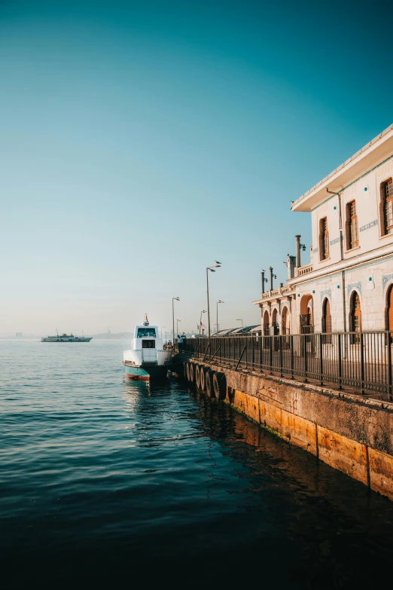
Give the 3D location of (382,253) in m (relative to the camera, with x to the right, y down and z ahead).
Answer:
(6.75, -1.51, 15.56)

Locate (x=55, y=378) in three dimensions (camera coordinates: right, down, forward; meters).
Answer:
(-11.20, 6.63, 33.94)

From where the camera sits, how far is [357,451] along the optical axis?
26.1 feet

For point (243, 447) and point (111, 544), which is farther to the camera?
point (243, 447)

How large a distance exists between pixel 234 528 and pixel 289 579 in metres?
1.44

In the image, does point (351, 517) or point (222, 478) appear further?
point (222, 478)

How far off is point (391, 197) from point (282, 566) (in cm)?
1383

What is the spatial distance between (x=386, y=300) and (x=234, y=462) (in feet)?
29.6

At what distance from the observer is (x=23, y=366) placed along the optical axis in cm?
4994

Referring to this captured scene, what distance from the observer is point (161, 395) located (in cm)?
2328

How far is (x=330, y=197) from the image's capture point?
20.1 metres

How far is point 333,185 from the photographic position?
19.1m

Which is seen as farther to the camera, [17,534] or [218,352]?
[218,352]

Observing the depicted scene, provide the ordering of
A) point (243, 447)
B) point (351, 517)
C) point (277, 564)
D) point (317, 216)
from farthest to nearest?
point (317, 216), point (243, 447), point (351, 517), point (277, 564)

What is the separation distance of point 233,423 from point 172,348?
105 ft

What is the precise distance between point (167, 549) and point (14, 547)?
2.12m

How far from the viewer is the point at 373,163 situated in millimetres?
16359

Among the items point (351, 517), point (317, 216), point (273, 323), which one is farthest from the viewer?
point (273, 323)

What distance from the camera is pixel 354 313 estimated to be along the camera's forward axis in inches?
714

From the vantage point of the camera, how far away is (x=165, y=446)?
11.6 metres

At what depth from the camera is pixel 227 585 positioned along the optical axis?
5.02m

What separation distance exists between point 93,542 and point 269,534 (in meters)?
2.53

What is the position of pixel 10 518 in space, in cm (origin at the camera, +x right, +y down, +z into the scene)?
(-298, 359, 686)
